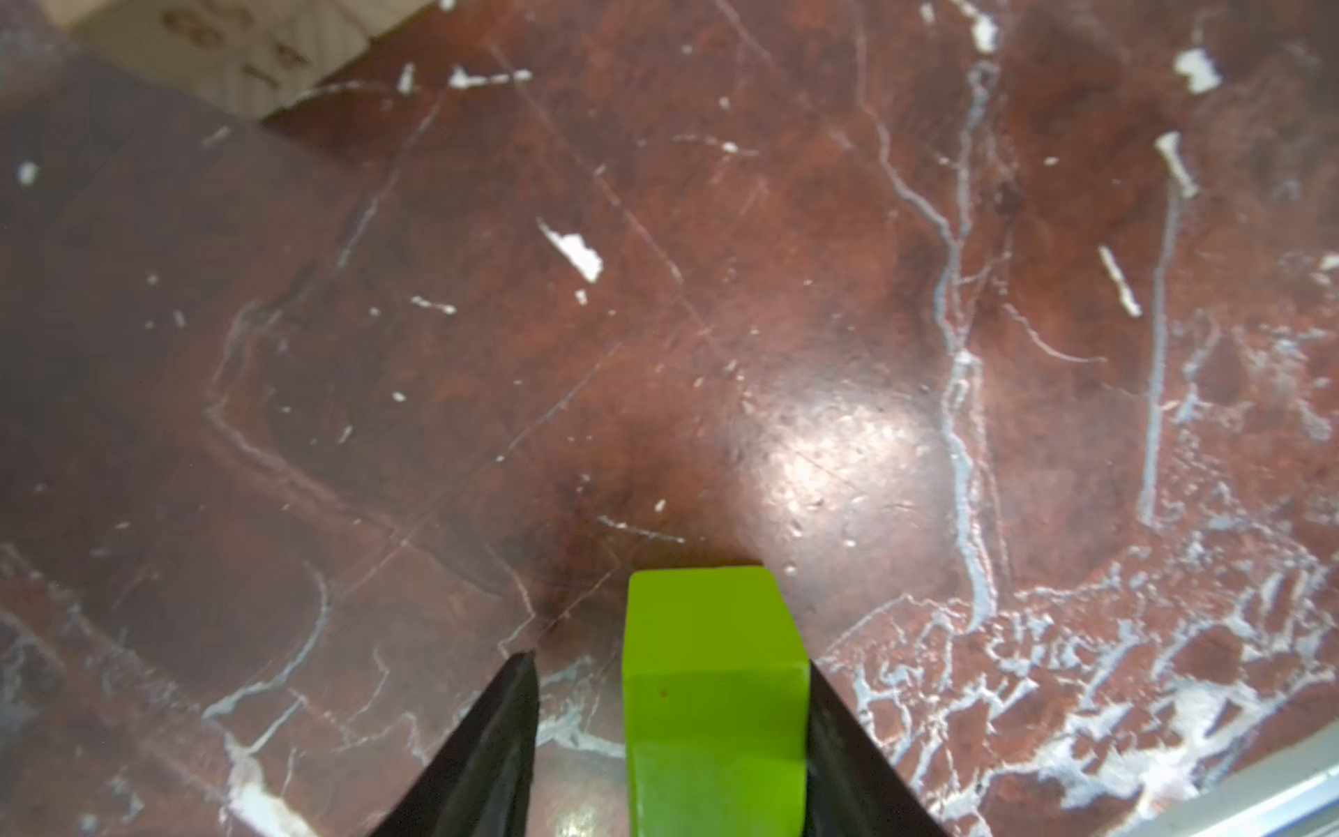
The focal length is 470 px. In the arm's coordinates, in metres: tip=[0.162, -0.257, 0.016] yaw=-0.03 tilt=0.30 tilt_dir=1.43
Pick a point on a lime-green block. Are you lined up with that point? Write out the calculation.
Lime-green block: pixel (713, 696)
Going straight down, the gripper lands at: (662, 688)
Offset right in the image: about 0.008 m
Offset up in the image: about 0.013 m
Image right, in the arm's axes = (cos(yaw), sin(yaw)) = (cos(-0.03), sin(-0.03)) = (1.000, -0.030)
Image up, in the arm's axes = (-sin(yaw), cos(yaw)) = (0.030, 1.000)
Move = offset right * image right + offset up * image up = 0.008 * (1.000, -0.030) + 0.013 * (0.030, 1.000) = (0.008, 0.013) m
Target = tip + move = (0.162, -0.257) + (0.008, 0.013) = (0.170, -0.244) m
Length of the move = sqrt(0.008^2 + 0.013^2) = 0.015 m
Lined up (within 0.02 m)? 0.015 < 0.02, so yes
